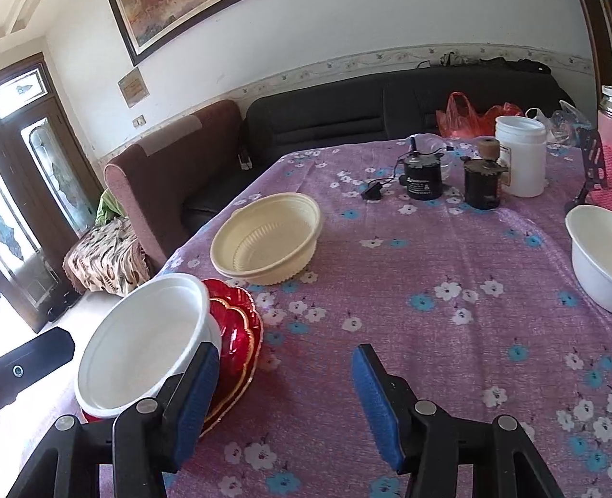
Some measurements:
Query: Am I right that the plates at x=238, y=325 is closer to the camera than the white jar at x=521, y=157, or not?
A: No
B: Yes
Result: B
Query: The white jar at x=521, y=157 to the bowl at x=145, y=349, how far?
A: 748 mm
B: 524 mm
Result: B
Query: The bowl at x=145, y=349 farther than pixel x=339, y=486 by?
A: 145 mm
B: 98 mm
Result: B
